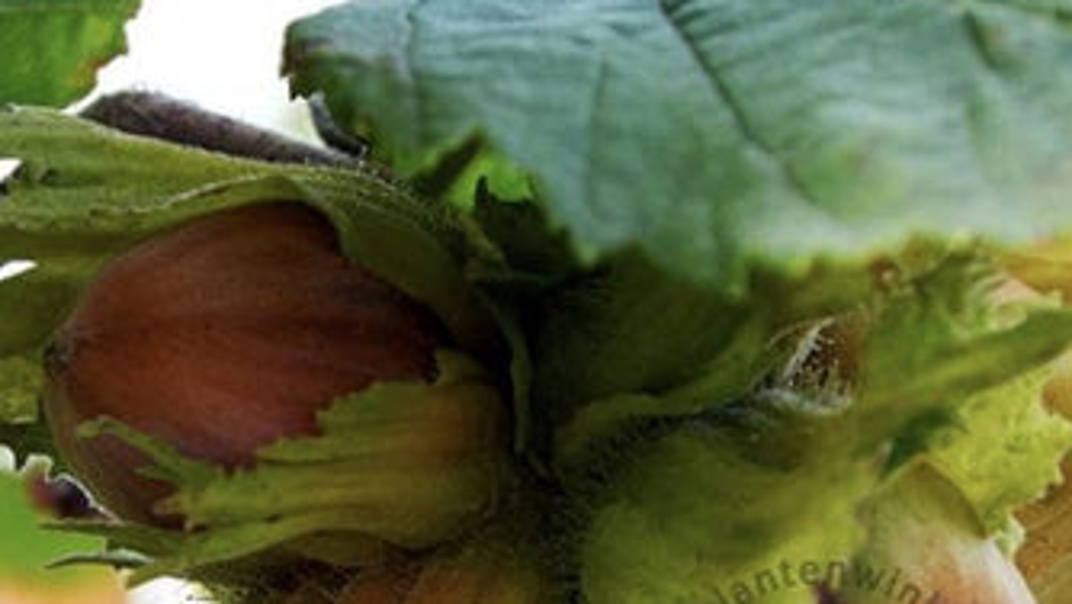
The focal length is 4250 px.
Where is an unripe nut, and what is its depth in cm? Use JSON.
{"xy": [223, 348], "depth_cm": 19.6}
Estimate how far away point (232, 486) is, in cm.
19.2
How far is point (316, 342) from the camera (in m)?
0.197
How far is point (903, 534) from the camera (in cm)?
19.6
